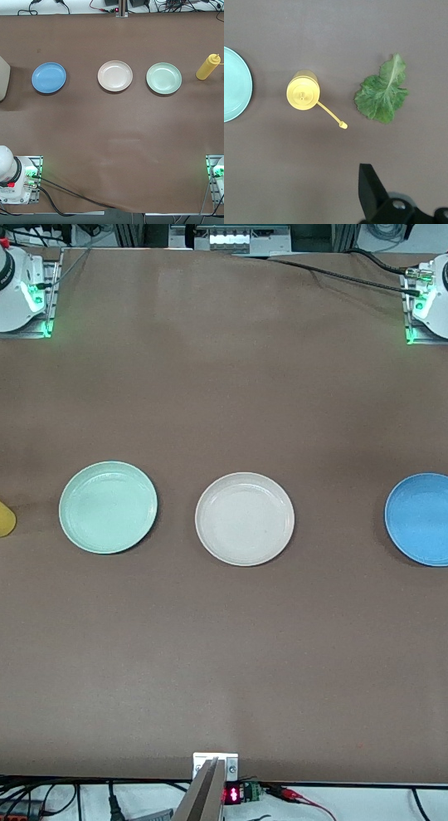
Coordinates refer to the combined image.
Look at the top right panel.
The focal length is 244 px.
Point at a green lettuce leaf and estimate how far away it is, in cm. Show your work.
Location: (383, 94)
Opposite edges: (367, 117), (403, 61)
Apparent span = √((403 − 367)² + (117 − 61)²) = 67 px
Physical span ≈ 16.4 cm
Depth = focal length × physical span / apparent span = 244 × 16.4 / 67 = 59.7 cm
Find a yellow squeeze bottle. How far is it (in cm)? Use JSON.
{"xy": [303, 90], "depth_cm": 44.4}
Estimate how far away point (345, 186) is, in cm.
64.7
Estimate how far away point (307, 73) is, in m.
0.549
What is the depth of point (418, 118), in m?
0.613
